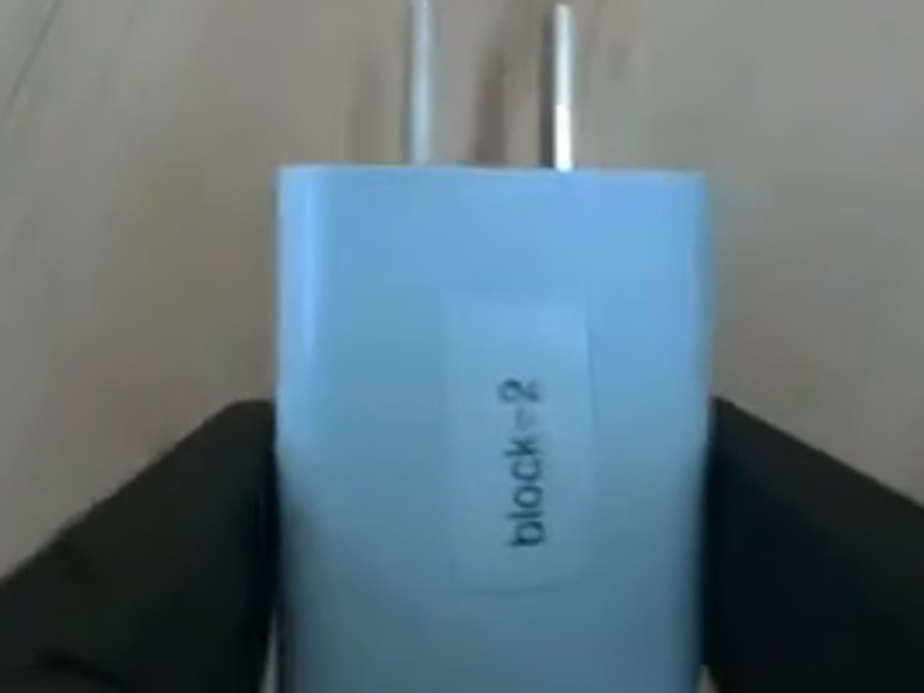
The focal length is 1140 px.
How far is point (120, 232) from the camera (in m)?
0.10
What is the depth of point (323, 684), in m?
0.09
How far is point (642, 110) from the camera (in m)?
0.11
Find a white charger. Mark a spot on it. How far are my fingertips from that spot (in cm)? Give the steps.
Where the fingertips would meet: pixel (486, 440), depth ≈ 11.0 cm
White charger: pixel (491, 288), depth ≈ 8.7 cm
Ahead = object depth - fingertip depth = 8.7 - 11.0 = -2.3 cm
Right of the fingertips ≈ -0.2 cm
Down from the fingertips ≈ -1.5 cm
Straight-line distance = √(ahead² + right² + down²) = √((-2.3)² + (-0.2)² + (-1.5)²) = 2.8 cm
